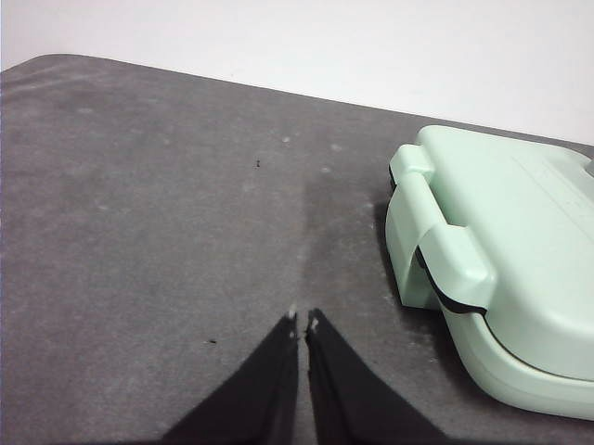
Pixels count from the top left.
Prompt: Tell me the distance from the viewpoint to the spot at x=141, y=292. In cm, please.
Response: 27.3 cm

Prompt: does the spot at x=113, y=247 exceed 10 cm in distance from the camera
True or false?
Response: True

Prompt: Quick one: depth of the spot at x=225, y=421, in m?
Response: 0.071 m

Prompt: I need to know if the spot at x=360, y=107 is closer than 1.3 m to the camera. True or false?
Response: True

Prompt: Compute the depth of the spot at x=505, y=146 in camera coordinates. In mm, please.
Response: 371 mm

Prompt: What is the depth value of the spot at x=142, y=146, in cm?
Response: 44.1 cm

